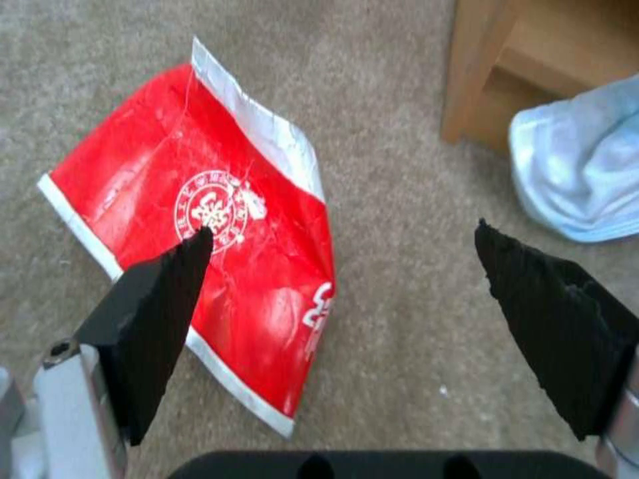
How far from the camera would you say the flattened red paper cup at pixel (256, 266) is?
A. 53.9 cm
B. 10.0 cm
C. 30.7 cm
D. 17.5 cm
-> D.
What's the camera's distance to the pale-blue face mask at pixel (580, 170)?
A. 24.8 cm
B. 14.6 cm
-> A.
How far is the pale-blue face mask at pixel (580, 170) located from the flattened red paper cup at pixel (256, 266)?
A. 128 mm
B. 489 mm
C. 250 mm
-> C.
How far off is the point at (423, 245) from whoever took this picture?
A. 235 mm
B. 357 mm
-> A.
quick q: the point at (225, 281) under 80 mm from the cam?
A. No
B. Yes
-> A.
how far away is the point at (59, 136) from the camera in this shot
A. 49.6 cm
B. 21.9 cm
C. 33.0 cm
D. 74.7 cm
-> B.
